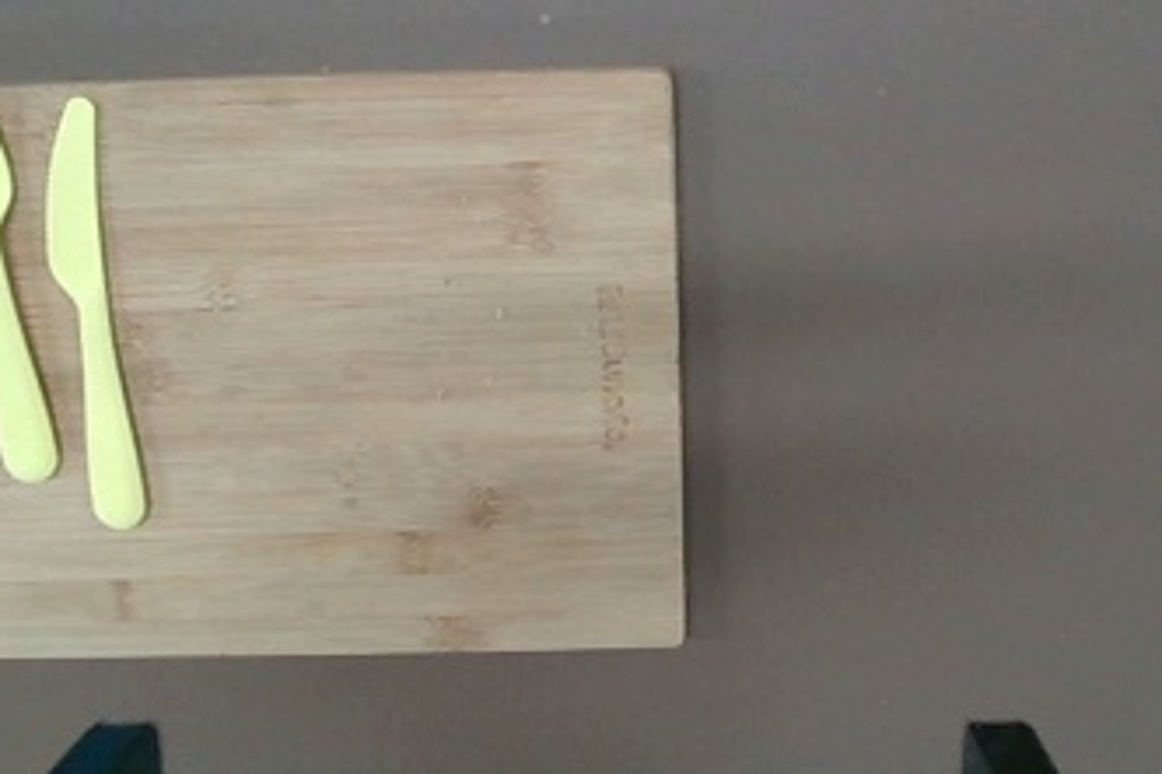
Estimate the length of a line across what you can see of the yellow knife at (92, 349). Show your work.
Actual size ≈ 16.6 cm
Opposite edges: (62, 118), (116, 528)
Apparent size = √((116 − 62)² + (528 − 118)²) = 414 px
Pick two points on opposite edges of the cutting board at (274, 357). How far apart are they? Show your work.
Actual size ≈ 23.6 cm
Opposite edges: (270, 77), (280, 651)
Apparent size = √((280 − 270)² + (651 − 77)²) = 574 px
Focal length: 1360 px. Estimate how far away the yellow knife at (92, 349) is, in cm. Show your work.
Depth = focal length × actual size / apparent size = 1360 × 16.6 / 414 = 54.5 cm
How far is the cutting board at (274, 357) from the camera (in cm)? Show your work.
Depth = focal length × actual size / apparent size = 1360 × 23.6 / 574 = 55.9 cm
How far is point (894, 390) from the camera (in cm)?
55.2
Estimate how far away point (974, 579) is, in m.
0.57
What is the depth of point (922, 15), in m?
0.52
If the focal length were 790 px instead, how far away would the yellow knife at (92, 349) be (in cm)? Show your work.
Depth = focal length × actual size / apparent size = 790 × 16.6 / 414 = 31.7 cm
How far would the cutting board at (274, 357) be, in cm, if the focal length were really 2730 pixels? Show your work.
Depth = focal length × actual size / apparent size = 2730 × 23.6 / 574 = 112.2 cm
